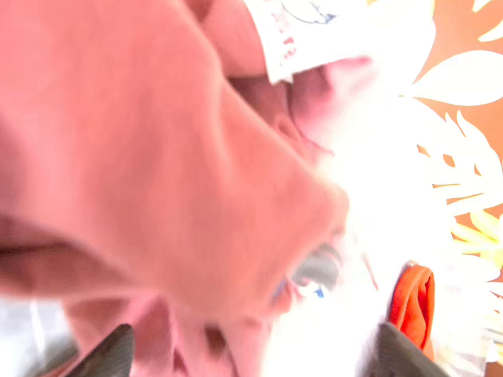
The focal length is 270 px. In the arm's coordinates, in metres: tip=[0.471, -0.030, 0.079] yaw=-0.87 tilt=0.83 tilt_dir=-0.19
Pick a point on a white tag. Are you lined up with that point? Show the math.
White tag: pixel (291, 34)
Going straight down, the gripper lands at: (252, 344)
Gap right in the picture ≈ -0.007 m, after correcting for the viewing angle (in raw pixels, the point is right of the landing spot)
Gap up in the picture ≈ 0.090 m
Picture right, in the arm's axes = (cos(yaw), sin(yaw)) = (cos(-0.87), sin(-0.87)) = (0.645, -0.764)
Picture up, in the arm's axes = (-sin(yaw), cos(yaw)) = (0.764, 0.645)
Move = gap right × picture right + gap up × picture up = -0.007 × (0.645, -0.764) + 0.090 × (0.764, 0.645) = (0.064, 0.063) m
Goal = tip + move = (0.471, -0.030) + (0.064, 0.063) = (0.535, 0.033) m
Length of the move = √(0.064² + 0.063²) = 0.090 m
Lined up (within 0.02 m)? 0.090 ≥ 0.02, so no
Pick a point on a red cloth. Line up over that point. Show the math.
Red cloth: pixel (412, 304)
Going straight down, the gripper lands at: (252, 344)
Gap right in the picture ≈ 0.269 m
Gap up in the picture ≈ -0.067 m, after correcting for the viewing angle (in raw pixels, the point is above the landing spot)
Picture right, in the arm's axes = (cos(yaw), sin(yaw)) = (cos(-0.87), sin(-0.87)) = (0.645, -0.764)
Picture up, in the arm's axes = (-sin(yaw), cos(yaw)) = (0.764, 0.645)
Move = gap right × picture right + gap up × picture up = 0.269 × (0.645, -0.764) + (-0.067) × (0.764, 0.645) = (0.122, -0.249) m
Goal = tip + move = (0.471, -0.030) + (0.122, -0.249) = (0.593, -0.279) m
Length of the move = √(0.122² + (-0.249)²) = 0.277 m
Lined up already (within 0.02 m)? 0.277 ≥ 0.02, so no
